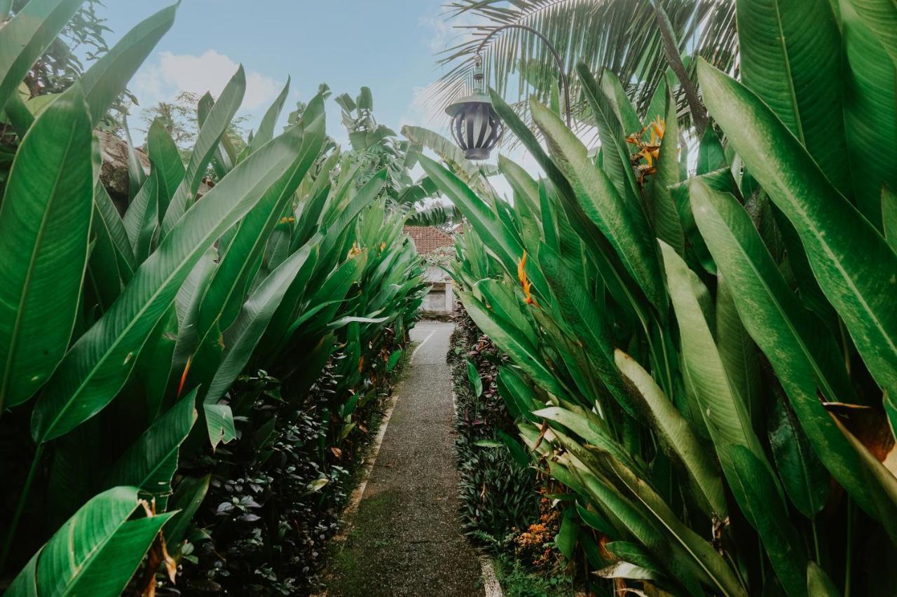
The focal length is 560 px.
(1) What distance is the large green leaf at pixel (x=153, y=294) from the camera at? Use a full sentence.
Solution: Looking through the camera, the large green leaf at pixel (x=153, y=294) is about 4.2 feet away.
